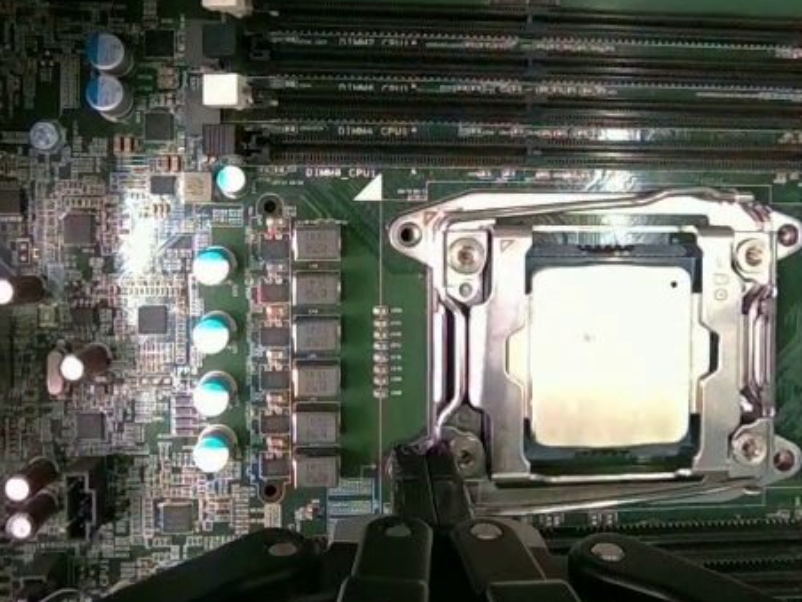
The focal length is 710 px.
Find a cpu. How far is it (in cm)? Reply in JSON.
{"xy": [613, 356], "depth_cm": 16.5}
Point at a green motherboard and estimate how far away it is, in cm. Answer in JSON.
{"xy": [141, 267], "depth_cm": 16.3}
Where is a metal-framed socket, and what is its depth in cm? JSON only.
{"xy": [455, 336], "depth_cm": 16.5}
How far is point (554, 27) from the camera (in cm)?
16.9
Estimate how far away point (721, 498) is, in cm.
17.5
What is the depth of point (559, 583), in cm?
9.3
